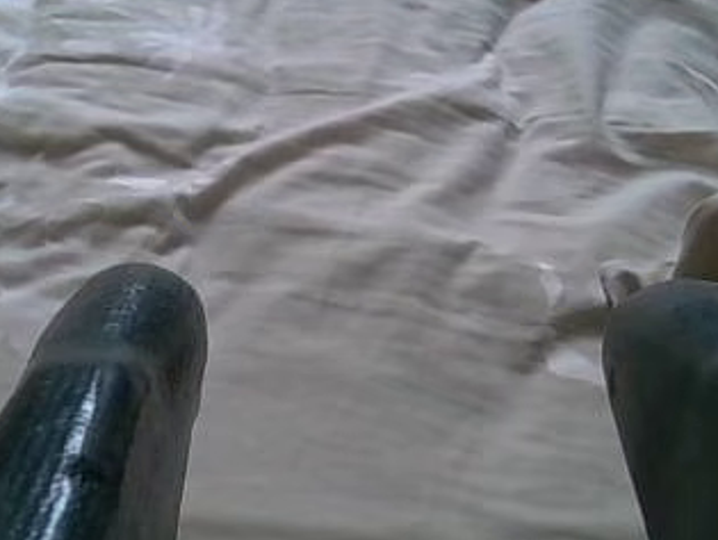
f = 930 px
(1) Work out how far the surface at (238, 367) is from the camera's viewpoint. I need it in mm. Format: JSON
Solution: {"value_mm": 394}
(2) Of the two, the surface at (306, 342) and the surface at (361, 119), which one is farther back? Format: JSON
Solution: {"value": "surface at (361, 119)"}
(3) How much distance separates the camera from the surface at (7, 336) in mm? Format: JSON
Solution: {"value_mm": 391}
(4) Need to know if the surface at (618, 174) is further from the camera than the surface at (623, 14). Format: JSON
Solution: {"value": false}
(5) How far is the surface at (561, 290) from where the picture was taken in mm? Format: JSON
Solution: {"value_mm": 435}
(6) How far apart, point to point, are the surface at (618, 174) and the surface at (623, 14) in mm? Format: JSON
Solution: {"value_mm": 139}
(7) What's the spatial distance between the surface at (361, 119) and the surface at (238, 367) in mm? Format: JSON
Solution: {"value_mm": 165}
